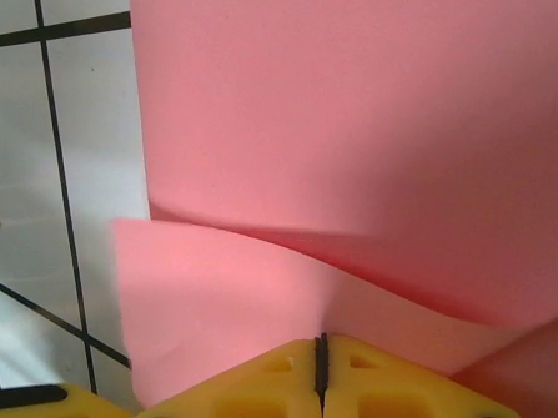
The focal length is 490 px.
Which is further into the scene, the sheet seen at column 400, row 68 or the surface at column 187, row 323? surface at column 187, row 323
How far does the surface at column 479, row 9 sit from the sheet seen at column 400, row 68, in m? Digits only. 0.015
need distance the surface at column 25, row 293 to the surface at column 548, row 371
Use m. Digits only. 0.195
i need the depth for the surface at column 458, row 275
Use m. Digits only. 0.077
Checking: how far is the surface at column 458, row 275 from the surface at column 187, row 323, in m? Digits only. 0.075
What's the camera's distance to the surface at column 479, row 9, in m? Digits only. 0.065
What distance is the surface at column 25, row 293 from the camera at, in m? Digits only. 0.205
